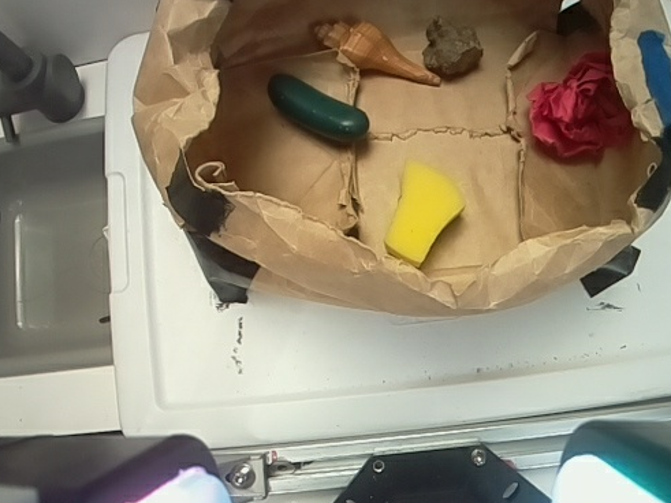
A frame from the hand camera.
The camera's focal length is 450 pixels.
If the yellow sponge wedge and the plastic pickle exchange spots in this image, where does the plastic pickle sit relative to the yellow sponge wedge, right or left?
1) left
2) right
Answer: 2)
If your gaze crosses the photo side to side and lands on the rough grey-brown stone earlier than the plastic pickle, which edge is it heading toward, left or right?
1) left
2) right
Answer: 1)
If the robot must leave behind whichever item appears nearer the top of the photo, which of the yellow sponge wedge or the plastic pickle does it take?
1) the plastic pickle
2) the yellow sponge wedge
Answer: 2)
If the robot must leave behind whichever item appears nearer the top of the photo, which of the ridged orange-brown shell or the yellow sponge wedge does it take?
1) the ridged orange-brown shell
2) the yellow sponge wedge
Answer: 2)
